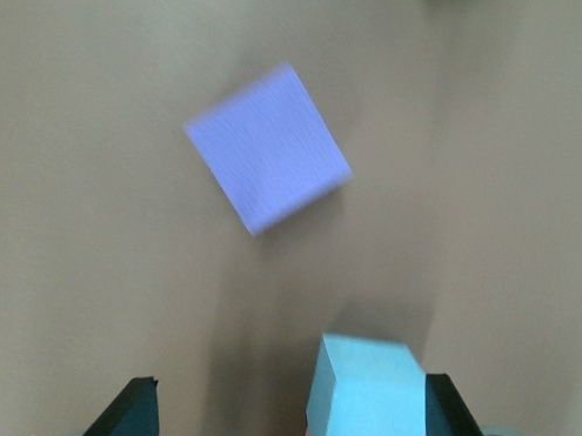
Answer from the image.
### In a left-right mirrored copy of the photo, which side of the light blue block near <367, 400> is the purple block near <267, 147> on, right or left?
Right

### Would pushing the light blue block near <367, 400> to the right, as seen from the camera, move it toward the purple block near <267, 147>?
No

